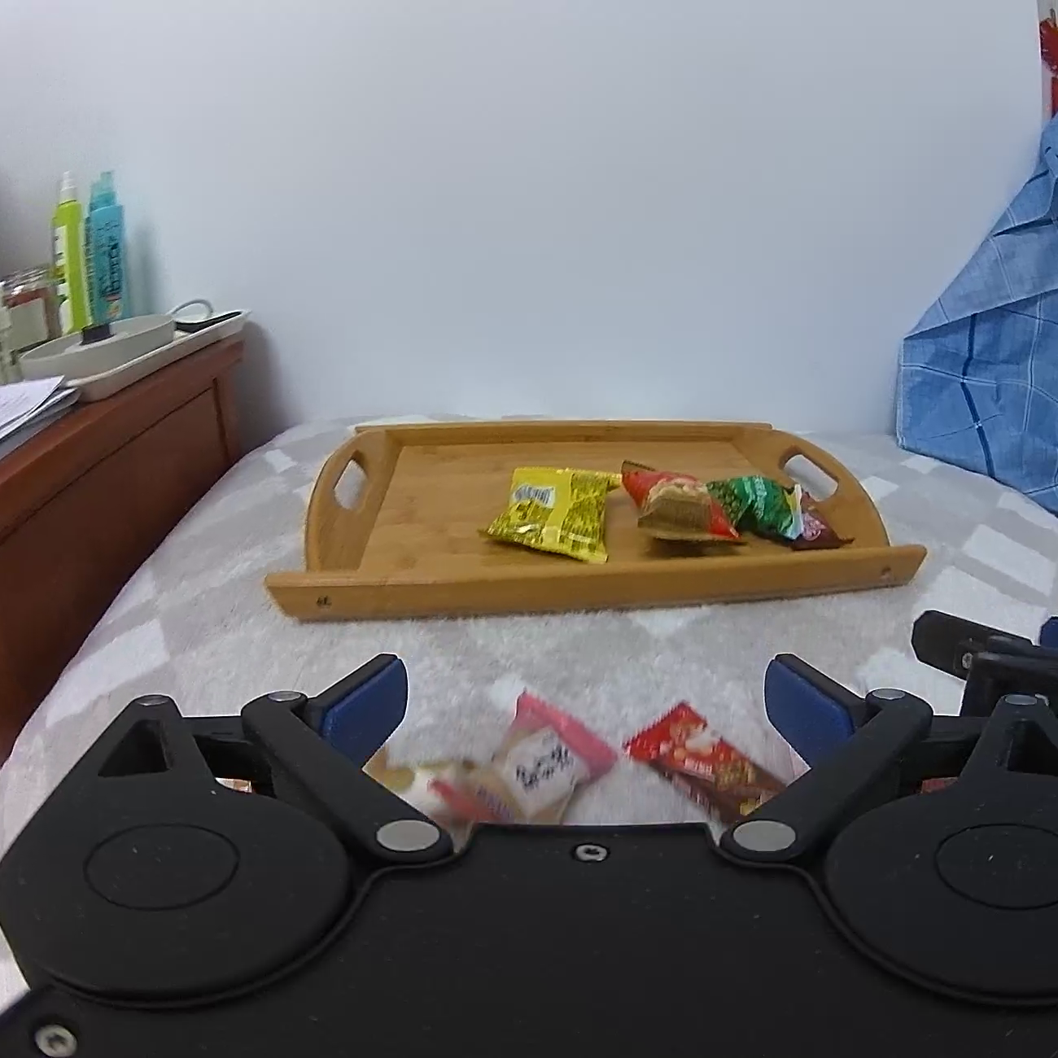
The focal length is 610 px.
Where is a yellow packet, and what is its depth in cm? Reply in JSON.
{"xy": [552, 513], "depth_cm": 37.1}
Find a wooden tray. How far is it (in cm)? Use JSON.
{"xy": [447, 582], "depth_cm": 29.2}
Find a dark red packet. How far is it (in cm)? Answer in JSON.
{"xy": [816, 529], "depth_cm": 36.5}
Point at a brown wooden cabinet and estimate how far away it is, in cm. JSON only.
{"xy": [79, 505], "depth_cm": 31.7}
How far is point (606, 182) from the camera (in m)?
0.59
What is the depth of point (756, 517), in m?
0.36
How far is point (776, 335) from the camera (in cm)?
68.7
